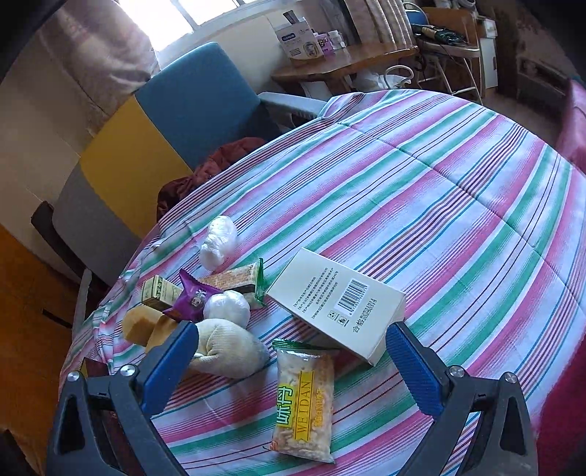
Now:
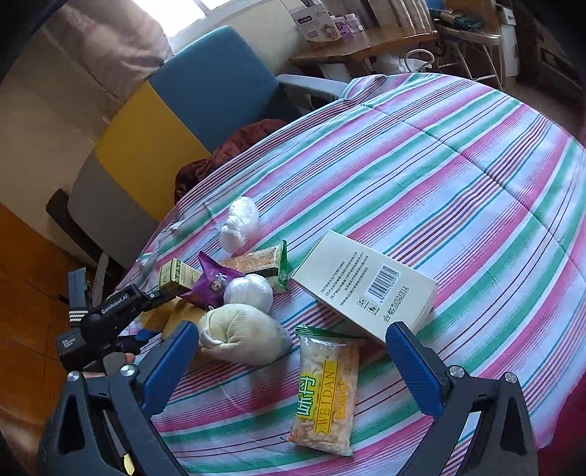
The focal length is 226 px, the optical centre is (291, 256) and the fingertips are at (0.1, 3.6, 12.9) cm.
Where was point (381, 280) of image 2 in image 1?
[350, 294]
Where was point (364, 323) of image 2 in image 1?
[335, 335]
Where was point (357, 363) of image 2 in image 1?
[332, 373]
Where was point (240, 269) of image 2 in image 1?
[218, 286]
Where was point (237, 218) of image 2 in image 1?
[216, 237]
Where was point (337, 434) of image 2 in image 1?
[316, 441]
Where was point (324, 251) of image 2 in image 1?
[296, 268]
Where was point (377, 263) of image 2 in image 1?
[346, 278]
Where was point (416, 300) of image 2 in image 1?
[384, 311]
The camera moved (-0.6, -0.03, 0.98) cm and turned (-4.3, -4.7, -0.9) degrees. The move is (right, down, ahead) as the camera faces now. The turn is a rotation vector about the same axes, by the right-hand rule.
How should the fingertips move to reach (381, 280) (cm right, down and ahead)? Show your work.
Same point in image 1: (350, 294)
Lens distortion: too large to triangulate
Depth ≈ 13.8 cm
Right of the camera ≈ 5.9 cm
Down from the camera ≈ 1.6 cm
Offset = (right, down, depth) - fingertips = (5.9, 1.6, 13.8) - (0.1, 3.6, 12.9) = (5.8, -2.0, 0.9) cm
Between the fingers? no
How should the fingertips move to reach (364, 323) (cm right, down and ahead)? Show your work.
Same point in image 1: (335, 335)
Lens distortion: too large to triangulate
Depth ≈ 12.9 cm
Right of the camera ≈ 4.5 cm
Down from the camera ≈ 4.1 cm
Offset = (right, down, depth) - fingertips = (4.5, 4.1, 12.9) - (0.1, 3.6, 12.9) = (4.4, 0.5, 0.0) cm
Between the fingers? maybe
